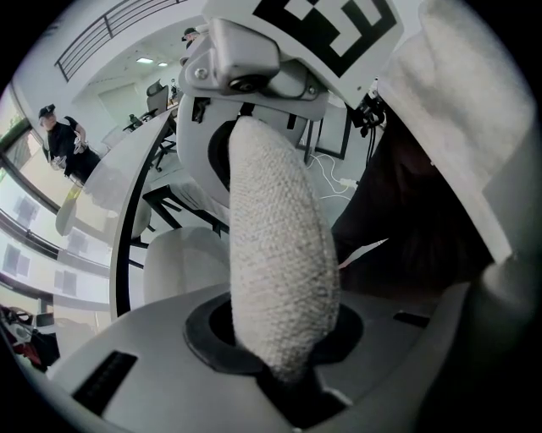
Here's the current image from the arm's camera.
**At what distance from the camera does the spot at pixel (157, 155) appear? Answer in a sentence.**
As far as I can tell, the spot at pixel (157, 155) is 151.6 cm from the camera.

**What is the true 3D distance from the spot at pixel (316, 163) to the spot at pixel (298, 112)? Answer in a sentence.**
Going straight from the spot at pixel (316, 163) to the spot at pixel (298, 112) covers 129.4 cm.

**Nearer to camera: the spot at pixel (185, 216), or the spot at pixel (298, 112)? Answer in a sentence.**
Of the two, the spot at pixel (185, 216) and the spot at pixel (298, 112), the one nearest the camera is the spot at pixel (298, 112).

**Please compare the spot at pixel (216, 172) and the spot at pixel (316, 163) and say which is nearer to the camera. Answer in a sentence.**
Between the spot at pixel (316, 163) and the spot at pixel (216, 172), the nearer to the camera turns out to be the spot at pixel (216, 172).

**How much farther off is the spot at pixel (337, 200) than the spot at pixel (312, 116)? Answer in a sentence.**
Relative to the spot at pixel (312, 116), the spot at pixel (337, 200) is further back by 91.4 cm.

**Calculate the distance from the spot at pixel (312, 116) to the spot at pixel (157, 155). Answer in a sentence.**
The distance of the spot at pixel (312, 116) from the spot at pixel (157, 155) is about 245.9 cm.

